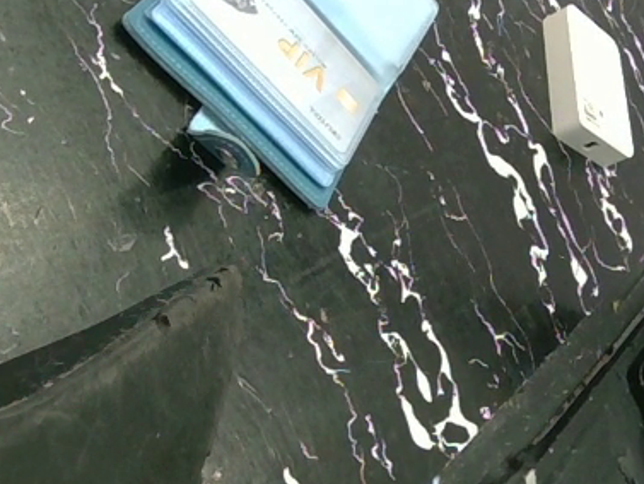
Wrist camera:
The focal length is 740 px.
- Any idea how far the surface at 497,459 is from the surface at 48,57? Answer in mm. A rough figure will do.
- 257 mm
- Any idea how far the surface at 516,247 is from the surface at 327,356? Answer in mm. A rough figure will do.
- 156 mm
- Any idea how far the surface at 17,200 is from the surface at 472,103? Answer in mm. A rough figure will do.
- 256 mm
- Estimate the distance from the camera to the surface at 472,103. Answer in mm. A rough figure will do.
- 416 mm
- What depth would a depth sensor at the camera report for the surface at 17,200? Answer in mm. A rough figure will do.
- 243 mm
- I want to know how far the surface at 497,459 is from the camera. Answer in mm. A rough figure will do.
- 353 mm
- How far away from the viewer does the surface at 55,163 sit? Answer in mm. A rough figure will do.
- 254 mm
